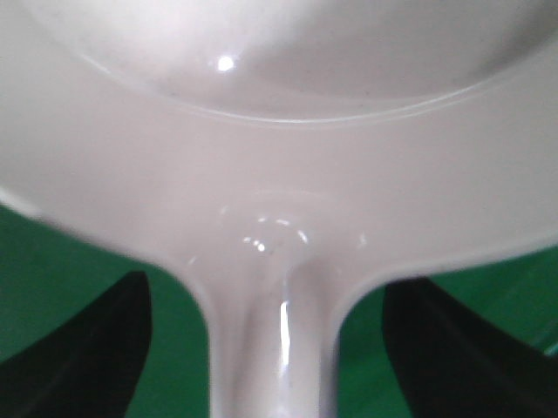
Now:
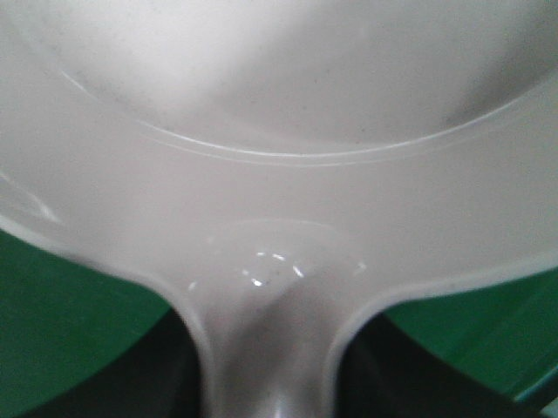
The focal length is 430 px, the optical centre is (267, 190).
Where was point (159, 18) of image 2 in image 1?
out of view
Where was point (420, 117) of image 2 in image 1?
out of view
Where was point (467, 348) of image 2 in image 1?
[482, 308]
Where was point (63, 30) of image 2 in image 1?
out of view
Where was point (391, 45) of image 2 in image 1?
out of view
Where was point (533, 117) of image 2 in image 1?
out of view
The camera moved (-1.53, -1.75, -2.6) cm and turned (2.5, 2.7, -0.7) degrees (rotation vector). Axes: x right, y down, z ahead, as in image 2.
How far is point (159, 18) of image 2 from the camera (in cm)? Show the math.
Same point in image 1: out of view, so can't triangulate
Depth ≈ 11.7 cm
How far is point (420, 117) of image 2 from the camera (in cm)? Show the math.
Same point in image 1: out of view, so can't triangulate
Depth ≈ 12.3 cm
